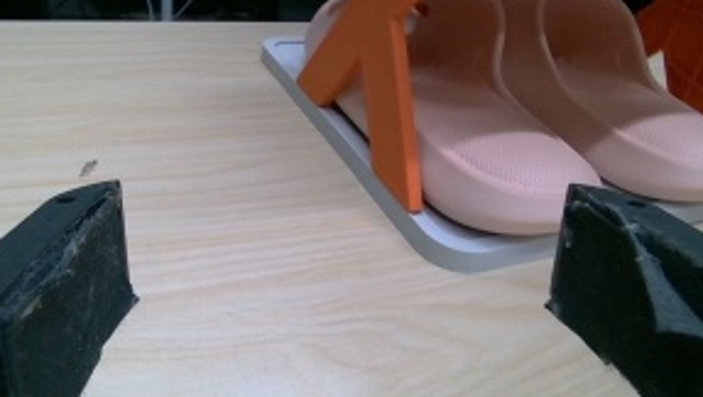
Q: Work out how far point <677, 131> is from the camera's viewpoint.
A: I'd estimate 30.4 cm.
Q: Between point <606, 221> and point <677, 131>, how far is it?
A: Somewhere around 25.7 cm.
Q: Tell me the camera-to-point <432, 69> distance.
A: Point <432, 69> sits about 34.3 cm away.
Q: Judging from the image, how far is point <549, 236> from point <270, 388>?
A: Around 15.0 cm, point to point.
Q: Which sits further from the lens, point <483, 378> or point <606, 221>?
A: Point <483, 378> sits farther back.
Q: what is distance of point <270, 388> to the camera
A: Looks like 17.8 cm.
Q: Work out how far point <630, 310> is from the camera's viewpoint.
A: That's 8.4 cm.
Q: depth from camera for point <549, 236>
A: Estimated at 25.8 cm.
